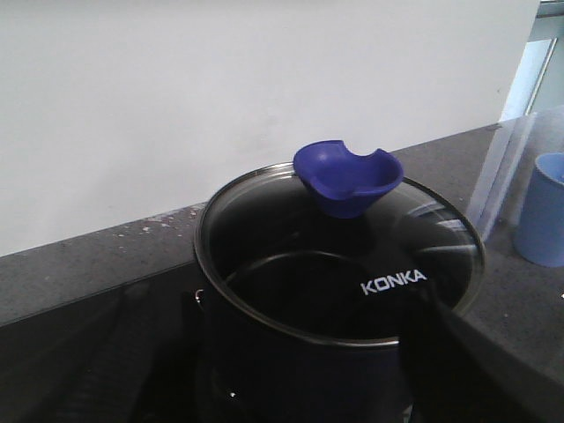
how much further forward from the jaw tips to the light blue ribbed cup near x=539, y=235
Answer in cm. 32.3cm.
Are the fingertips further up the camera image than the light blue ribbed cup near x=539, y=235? No.
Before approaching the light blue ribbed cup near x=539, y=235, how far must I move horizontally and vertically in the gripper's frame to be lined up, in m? Right by 0.280m; down by 0.134m.
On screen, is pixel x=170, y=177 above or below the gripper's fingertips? Above.
